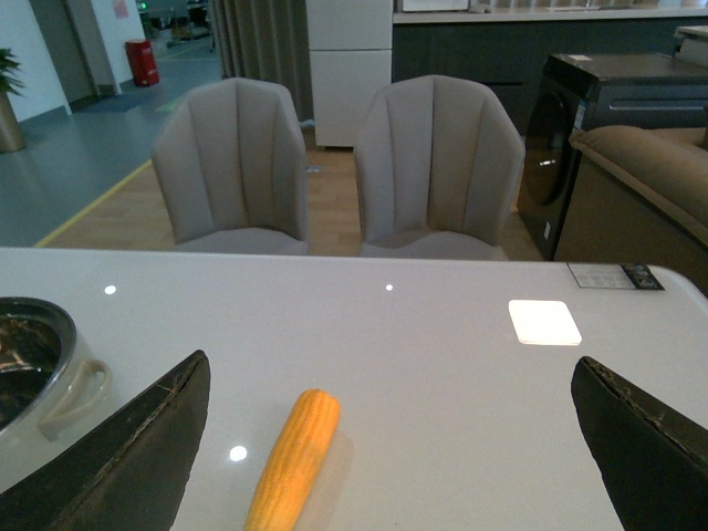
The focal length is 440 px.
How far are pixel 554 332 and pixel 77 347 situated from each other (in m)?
0.599

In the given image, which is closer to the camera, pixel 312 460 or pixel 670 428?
pixel 670 428

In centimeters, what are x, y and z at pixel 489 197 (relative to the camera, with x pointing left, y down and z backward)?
(-36.7, -20.0, -119.6)

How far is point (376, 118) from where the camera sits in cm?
116.0

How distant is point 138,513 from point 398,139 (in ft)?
3.942

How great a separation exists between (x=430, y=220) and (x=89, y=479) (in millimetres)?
1312

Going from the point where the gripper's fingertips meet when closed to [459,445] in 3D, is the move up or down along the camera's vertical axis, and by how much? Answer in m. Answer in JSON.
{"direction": "down", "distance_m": 0.168}

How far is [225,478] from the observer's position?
44.0 centimetres

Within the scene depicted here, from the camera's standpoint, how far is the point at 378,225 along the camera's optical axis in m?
1.321

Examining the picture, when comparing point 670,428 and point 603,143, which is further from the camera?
point 603,143

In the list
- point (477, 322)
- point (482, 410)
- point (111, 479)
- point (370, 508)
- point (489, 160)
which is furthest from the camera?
point (489, 160)

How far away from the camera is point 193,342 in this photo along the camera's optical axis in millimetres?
629

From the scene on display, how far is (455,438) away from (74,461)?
47.3cm

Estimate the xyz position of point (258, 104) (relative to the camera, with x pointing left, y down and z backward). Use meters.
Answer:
(0.257, -0.445, -1.174)

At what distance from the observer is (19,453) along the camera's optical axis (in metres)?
0.343

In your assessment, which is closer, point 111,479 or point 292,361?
point 111,479

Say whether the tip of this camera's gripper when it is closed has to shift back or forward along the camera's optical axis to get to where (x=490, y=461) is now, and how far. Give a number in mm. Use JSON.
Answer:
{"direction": "forward", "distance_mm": 362}

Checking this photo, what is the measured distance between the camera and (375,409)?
0.517 metres

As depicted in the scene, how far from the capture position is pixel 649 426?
7.7cm

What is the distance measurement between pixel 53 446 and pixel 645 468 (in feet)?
1.433

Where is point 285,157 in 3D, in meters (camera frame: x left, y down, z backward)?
(0.188, -0.311, -1.210)

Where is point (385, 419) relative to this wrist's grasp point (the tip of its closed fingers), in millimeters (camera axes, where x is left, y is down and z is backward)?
(-28, 149, -405)

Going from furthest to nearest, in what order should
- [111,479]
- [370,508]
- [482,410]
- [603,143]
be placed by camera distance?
[603,143]
[482,410]
[370,508]
[111,479]

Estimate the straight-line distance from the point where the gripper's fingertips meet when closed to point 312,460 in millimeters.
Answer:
356

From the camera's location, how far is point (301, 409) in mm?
458

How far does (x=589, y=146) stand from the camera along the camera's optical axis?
1.650 metres

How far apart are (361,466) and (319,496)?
53 millimetres
